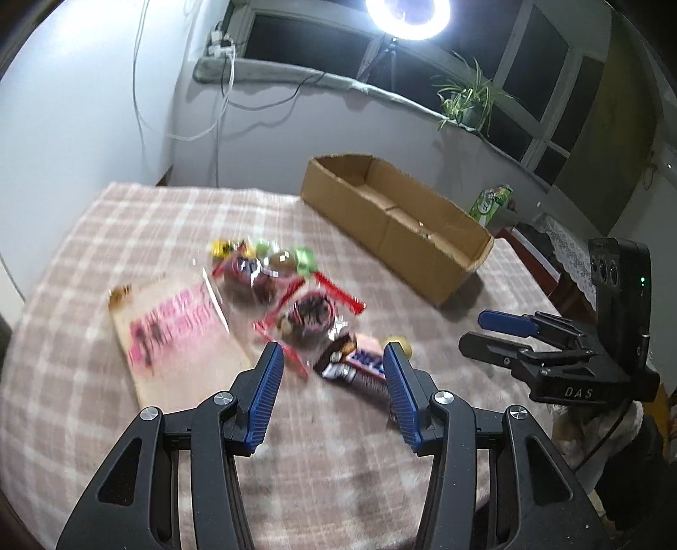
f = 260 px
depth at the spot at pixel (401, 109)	62.8 cm.
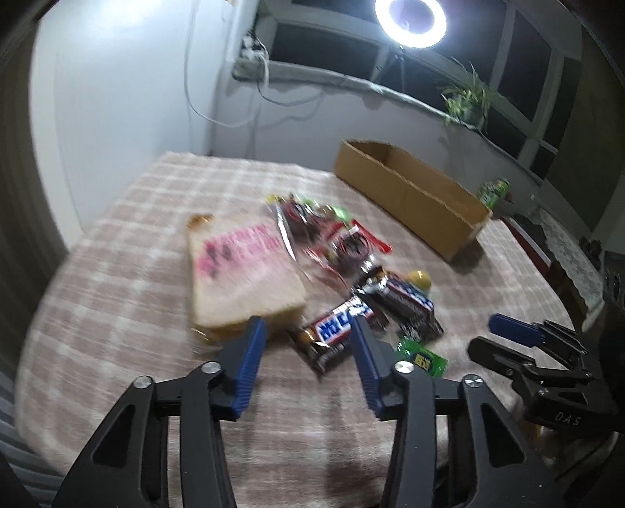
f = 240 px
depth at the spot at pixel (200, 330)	13.3 cm.
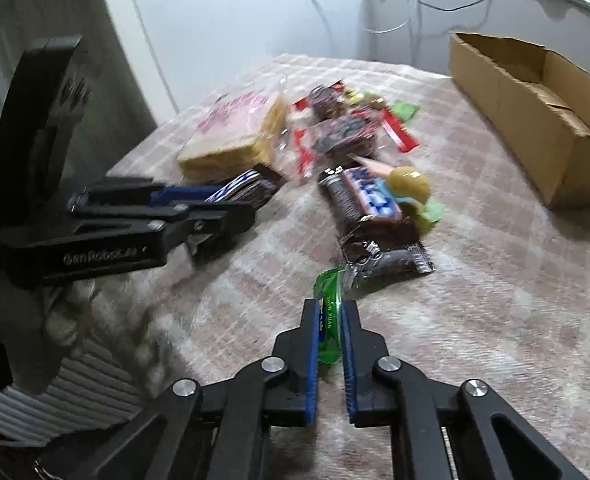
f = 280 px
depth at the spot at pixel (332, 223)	17.0 cm.
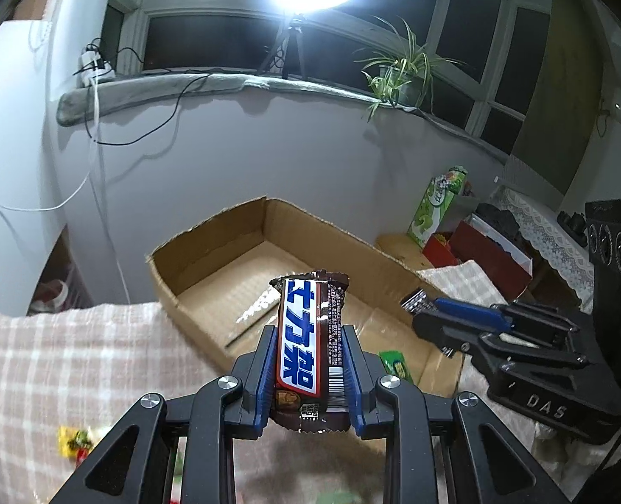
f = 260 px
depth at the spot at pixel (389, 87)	48.8 cm.
